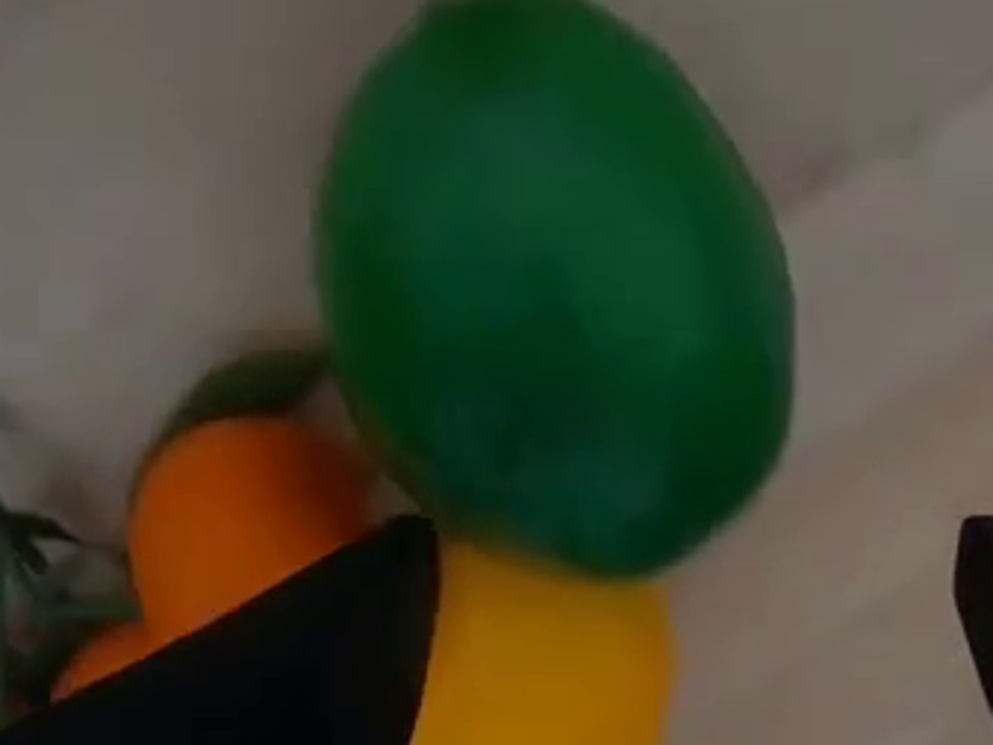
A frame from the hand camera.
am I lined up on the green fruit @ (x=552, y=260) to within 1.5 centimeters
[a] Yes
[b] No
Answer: b
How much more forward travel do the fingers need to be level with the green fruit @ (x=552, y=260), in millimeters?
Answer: 18 millimeters
